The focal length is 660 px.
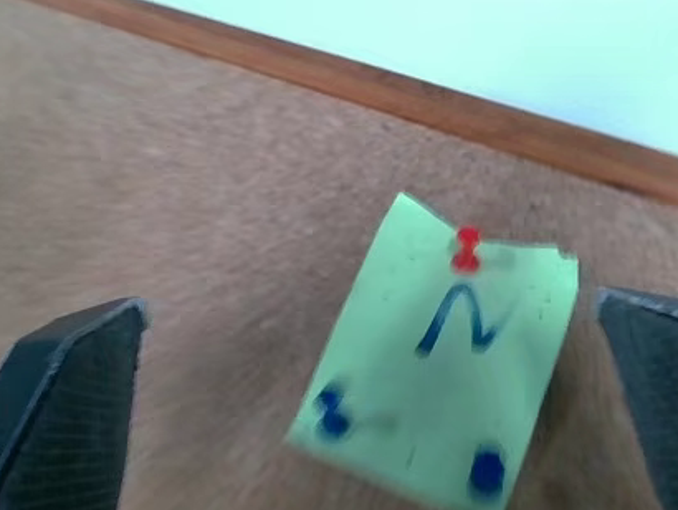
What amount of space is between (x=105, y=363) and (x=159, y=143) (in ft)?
0.470

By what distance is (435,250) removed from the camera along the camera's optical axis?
18.1 centimetres

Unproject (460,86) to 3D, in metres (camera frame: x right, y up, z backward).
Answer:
(0.042, 0.058, -0.232)

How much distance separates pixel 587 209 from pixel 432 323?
60 millimetres

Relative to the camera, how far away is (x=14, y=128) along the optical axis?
0.225 m

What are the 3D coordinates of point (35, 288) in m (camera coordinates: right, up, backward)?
(-0.086, -0.010, -0.181)

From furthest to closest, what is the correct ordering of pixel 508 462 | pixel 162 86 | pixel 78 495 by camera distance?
pixel 162 86, pixel 508 462, pixel 78 495

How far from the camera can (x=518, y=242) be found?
0.183 m

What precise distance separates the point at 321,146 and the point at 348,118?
15mm

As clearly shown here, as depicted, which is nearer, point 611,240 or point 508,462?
point 508,462

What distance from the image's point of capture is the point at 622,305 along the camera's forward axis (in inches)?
3.94

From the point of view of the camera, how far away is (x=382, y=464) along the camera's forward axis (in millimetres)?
146

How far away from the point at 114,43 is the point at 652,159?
0.643 feet

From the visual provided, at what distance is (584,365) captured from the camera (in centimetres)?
15.9

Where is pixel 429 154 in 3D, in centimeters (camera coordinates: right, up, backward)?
(2.8, 3.1, -20.5)

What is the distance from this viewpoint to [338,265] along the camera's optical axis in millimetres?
181

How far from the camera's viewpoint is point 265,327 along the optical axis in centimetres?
17.0

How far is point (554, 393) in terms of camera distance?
155mm

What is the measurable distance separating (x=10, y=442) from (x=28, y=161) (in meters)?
0.177

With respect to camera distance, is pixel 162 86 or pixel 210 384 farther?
pixel 162 86

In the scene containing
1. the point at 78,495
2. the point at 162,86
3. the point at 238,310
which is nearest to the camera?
the point at 78,495

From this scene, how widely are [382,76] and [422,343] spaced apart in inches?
4.15

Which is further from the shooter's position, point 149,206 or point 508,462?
point 149,206
